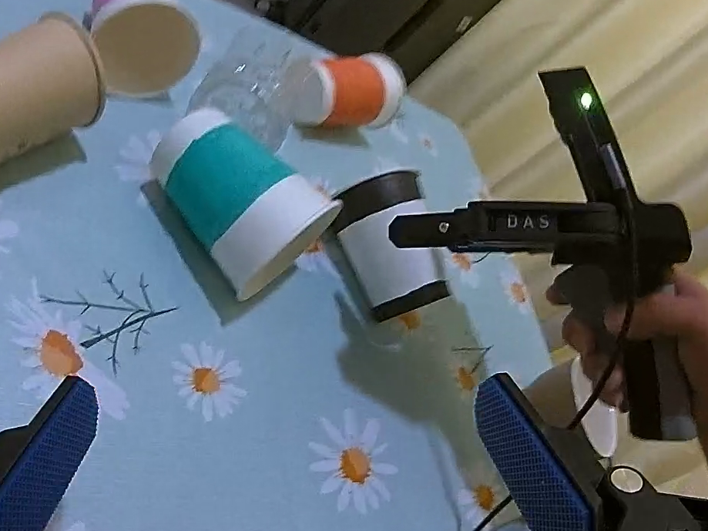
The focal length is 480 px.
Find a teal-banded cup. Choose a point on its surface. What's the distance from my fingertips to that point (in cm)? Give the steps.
Where the fingertips would meet: pixel (288, 372), depth ~ 13.1 cm
Teal-banded cup: pixel (250, 210), depth ~ 23.0 cm
Forward = object depth - fingertip depth = 23.0 - 13.1 = 9.9 cm
Right of the fingertips ~ -1.9 cm
Down from the fingertips ~ -5.3 cm
Total distance = sqrt(forward**2 + right**2 + down**2) = sqrt(9.9**2 + (-1.9)**2 + (-5.3)**2) = 11.4 cm
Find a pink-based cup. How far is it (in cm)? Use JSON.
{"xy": [148, 40], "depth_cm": 26.4}
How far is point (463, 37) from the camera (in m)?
1.17
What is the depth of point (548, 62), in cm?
98.5
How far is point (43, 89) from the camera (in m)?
0.19
